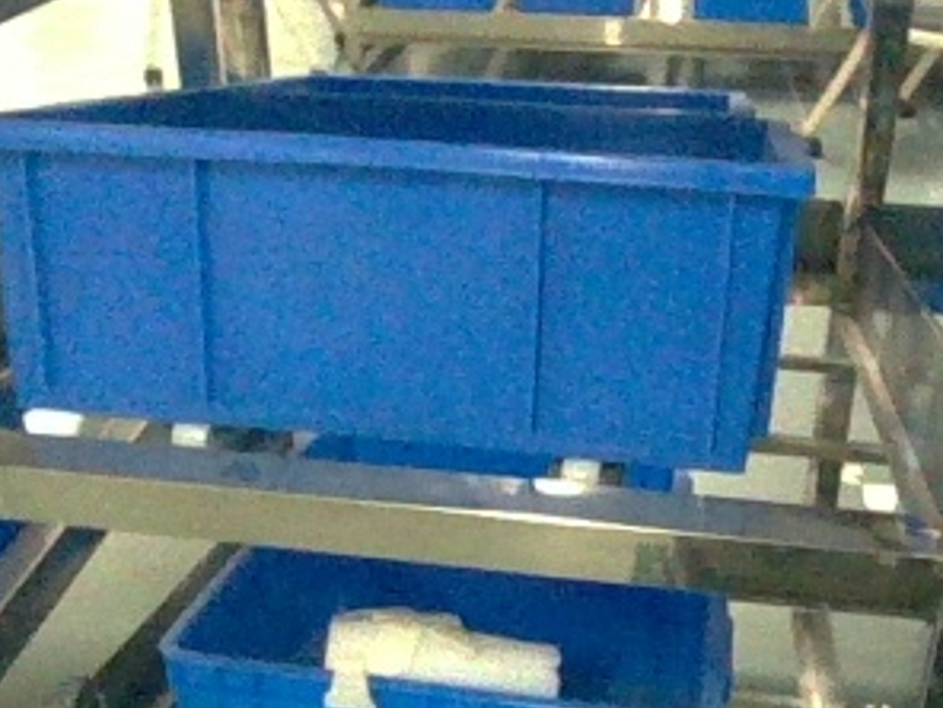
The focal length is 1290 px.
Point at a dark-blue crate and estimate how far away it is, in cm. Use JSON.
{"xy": [234, 259], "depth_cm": 71.2}
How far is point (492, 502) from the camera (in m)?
0.698
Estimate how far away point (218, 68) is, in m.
1.341
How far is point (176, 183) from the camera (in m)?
0.699
